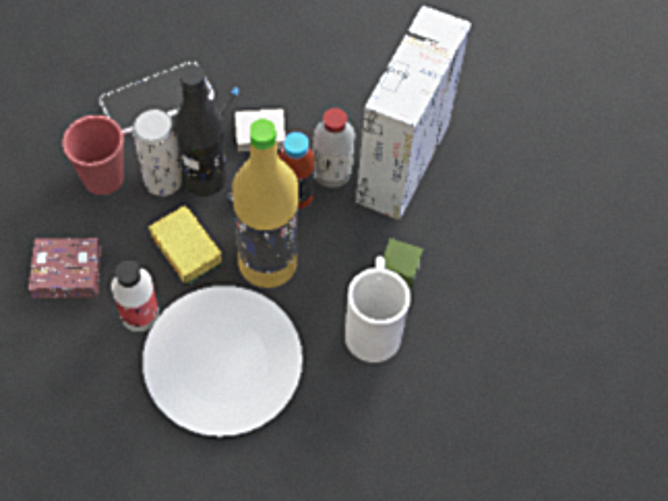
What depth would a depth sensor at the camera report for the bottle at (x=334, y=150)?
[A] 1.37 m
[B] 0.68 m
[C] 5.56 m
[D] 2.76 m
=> A
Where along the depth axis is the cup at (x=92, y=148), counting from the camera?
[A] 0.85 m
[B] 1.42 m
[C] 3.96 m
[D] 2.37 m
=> B
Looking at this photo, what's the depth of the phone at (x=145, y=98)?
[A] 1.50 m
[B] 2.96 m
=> A
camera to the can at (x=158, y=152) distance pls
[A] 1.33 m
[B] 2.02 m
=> A
